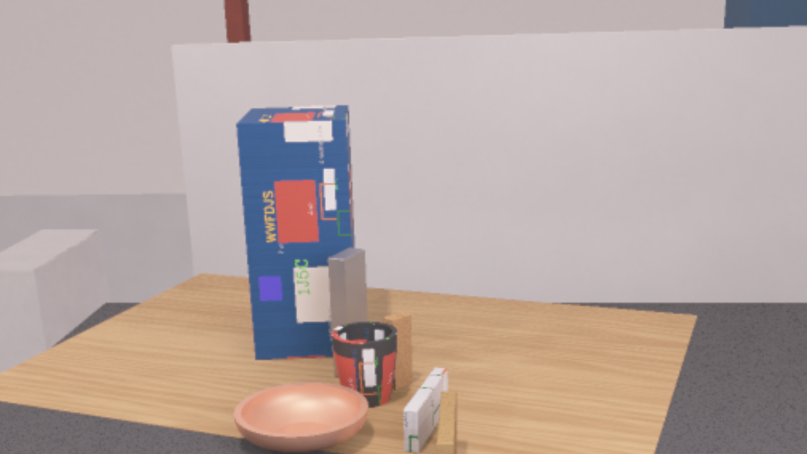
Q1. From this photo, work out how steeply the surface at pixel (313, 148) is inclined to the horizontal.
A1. Approx. 90°

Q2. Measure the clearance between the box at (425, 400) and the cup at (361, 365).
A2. Approx. 0.03 meters

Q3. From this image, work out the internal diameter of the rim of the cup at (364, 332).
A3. Approx. 0.04 meters

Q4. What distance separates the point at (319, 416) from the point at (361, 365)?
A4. Approx. 0.05 meters

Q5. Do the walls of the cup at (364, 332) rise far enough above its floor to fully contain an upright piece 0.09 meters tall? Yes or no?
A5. No

